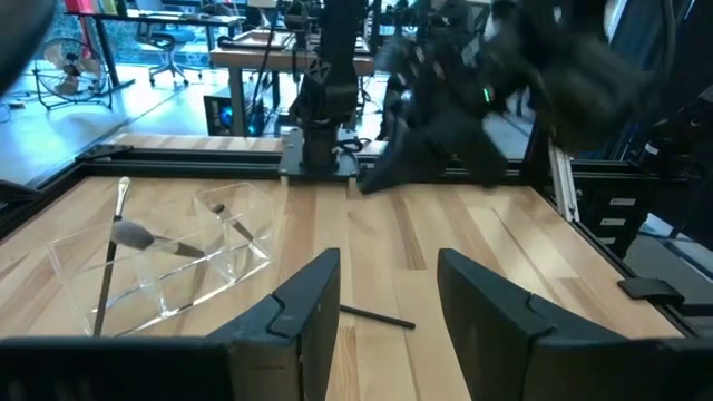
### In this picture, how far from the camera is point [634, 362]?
Measured from the camera, point [634, 362] is 4.1 cm away.

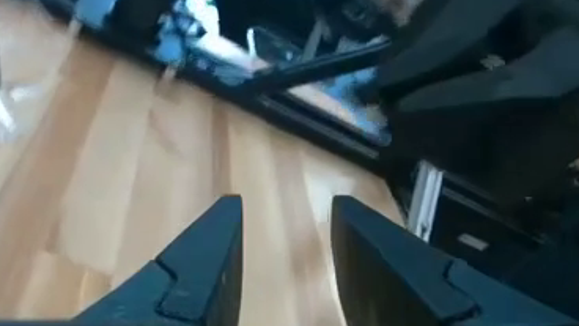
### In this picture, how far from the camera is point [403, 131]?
Measured from the camera, point [403, 131] is 15.9 cm away.

